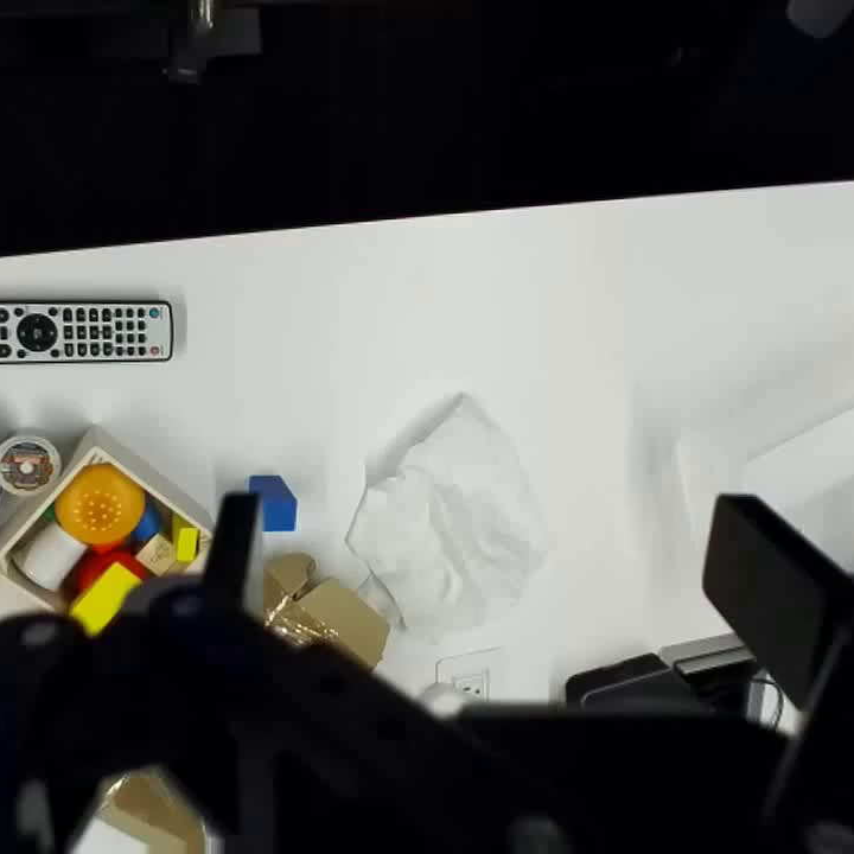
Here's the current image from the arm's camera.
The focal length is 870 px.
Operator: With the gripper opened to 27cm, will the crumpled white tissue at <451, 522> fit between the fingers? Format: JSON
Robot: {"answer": true}
